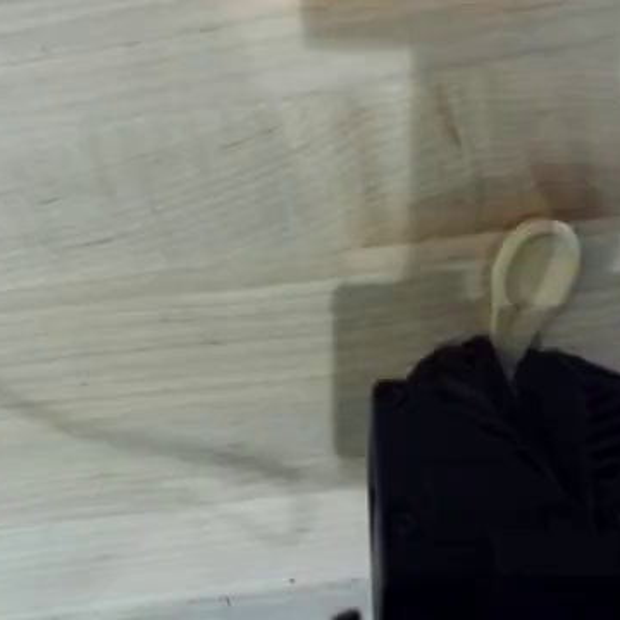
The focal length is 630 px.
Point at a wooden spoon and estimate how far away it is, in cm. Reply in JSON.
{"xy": [529, 288], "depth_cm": 18.9}
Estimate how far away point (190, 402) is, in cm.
21.3
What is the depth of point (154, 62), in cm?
16.9
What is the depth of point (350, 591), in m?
0.25
